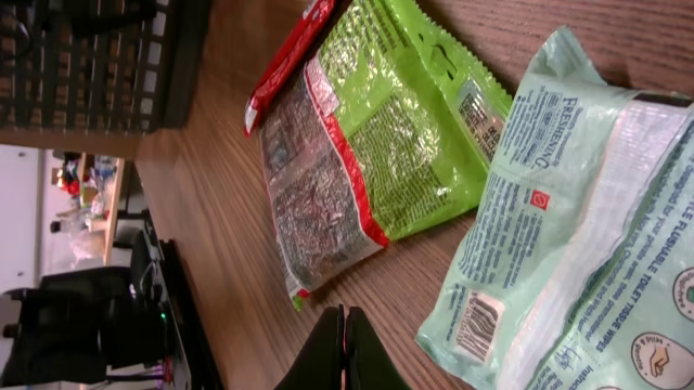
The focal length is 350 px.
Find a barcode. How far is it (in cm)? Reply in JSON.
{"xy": [483, 313], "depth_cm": 12.1}
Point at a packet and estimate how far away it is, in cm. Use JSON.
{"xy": [591, 137], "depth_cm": 9.0}
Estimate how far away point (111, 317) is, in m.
0.371
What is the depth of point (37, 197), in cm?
212.5
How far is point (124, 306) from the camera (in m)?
0.394
